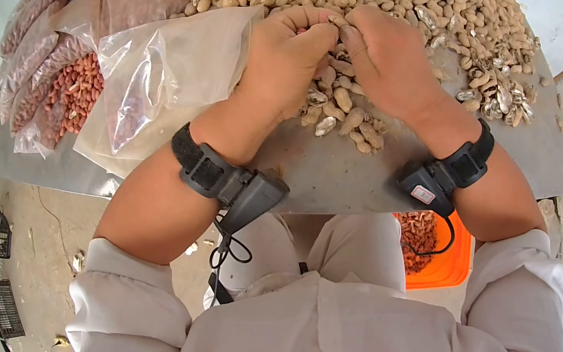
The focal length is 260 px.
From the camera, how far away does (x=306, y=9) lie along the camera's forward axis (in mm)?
192

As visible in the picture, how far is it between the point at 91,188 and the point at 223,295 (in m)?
0.318

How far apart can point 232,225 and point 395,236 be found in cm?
42.5

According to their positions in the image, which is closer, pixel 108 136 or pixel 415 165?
pixel 415 165

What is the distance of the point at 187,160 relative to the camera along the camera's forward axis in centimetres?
19.5

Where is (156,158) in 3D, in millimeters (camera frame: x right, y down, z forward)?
(-108, -13, 200)

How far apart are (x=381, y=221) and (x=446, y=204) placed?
1.022ft

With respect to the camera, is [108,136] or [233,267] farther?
[233,267]

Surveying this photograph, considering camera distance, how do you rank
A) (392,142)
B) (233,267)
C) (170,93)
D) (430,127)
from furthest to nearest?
(233,267)
(392,142)
(170,93)
(430,127)

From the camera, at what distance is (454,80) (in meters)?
0.282

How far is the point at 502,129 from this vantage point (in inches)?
10.35

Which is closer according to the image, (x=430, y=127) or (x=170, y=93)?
(x=430, y=127)

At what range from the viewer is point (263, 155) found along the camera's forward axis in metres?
0.272

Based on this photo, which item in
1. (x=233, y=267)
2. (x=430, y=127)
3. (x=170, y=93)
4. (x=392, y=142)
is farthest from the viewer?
(x=233, y=267)

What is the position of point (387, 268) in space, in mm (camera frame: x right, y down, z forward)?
(213, 195, 467)

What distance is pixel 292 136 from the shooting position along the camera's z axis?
0.274 meters

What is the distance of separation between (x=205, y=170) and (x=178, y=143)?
0.110 ft

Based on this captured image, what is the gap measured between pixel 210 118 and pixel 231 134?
0.022 m

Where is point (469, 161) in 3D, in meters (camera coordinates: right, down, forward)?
(0.165, -0.010, 0.180)

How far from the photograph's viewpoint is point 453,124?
0.181 meters

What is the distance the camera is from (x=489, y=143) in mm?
178

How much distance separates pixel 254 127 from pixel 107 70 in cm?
25.3

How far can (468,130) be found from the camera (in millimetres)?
179
